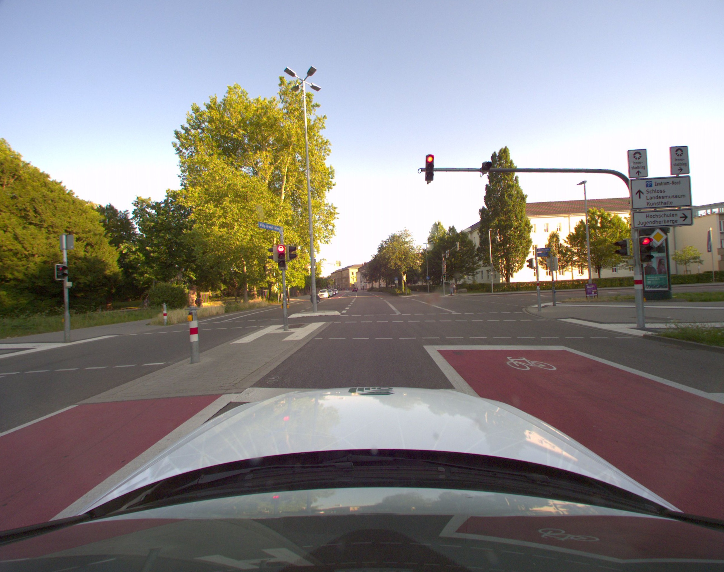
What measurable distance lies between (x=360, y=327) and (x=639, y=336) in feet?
28.1

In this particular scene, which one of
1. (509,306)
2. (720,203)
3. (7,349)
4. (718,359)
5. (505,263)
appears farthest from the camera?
(720,203)

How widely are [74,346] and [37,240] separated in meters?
24.3

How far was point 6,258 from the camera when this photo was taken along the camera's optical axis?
2336 cm

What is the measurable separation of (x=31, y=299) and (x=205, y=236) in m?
17.1

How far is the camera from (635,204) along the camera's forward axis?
28.9ft

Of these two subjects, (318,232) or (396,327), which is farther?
(318,232)

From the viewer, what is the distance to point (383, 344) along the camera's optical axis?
718cm

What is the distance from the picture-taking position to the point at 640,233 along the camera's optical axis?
17219 mm

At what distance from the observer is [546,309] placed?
15437mm

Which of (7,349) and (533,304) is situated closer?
(7,349)

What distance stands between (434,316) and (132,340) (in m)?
13.0

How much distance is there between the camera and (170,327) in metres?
15.1

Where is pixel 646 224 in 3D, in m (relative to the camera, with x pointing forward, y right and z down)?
(8.80, 9.06, -1.92)

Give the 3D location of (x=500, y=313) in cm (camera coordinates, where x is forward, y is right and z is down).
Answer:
(1439, 710, 153)

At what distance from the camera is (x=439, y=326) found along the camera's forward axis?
10119 millimetres

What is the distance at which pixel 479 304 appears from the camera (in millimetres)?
20560

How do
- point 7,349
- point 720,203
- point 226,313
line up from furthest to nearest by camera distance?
point 720,203 → point 226,313 → point 7,349

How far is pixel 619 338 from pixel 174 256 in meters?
51.5

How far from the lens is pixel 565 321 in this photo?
36.7 ft

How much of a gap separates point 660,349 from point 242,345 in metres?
10.5

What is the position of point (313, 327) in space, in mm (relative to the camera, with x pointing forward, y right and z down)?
(10446, -2068, 1650)

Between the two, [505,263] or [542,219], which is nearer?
[505,263]
